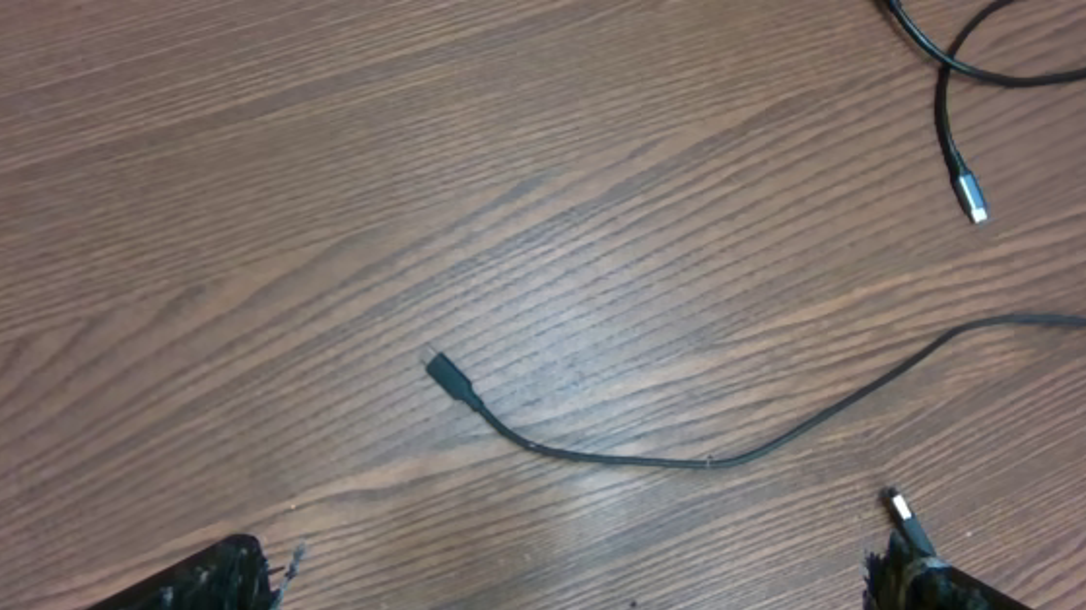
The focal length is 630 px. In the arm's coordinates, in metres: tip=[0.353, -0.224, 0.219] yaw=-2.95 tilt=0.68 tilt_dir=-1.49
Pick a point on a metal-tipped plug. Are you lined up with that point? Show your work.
Metal-tipped plug: pixel (970, 193)
Going straight down, the gripper lands at: (536, 513)
Gap right in the picture ≈ 0.244 m
Gap up in the picture ≈ 0.181 m
Picture right, in the arm's axes = (cos(yaw), sin(yaw)) = (cos(-2.95), sin(-2.95)) = (-0.982, -0.190)
Picture up, in the arm's axes = (-sin(yaw), cos(yaw)) = (0.190, -0.982)
Move = gap right × picture right + gap up × picture up = 0.244 × (-0.982, -0.190) + 0.181 × (0.190, -0.982) = (-0.205, -0.224) m
Goal = tip + move = (0.353, -0.224) + (-0.205, -0.224) = (0.148, -0.448) m
Length of the move = √((-0.205)² + (-0.224)²) = 0.304 m
Lined up (within 0.02 m)? 0.304 ≥ 0.02, so no
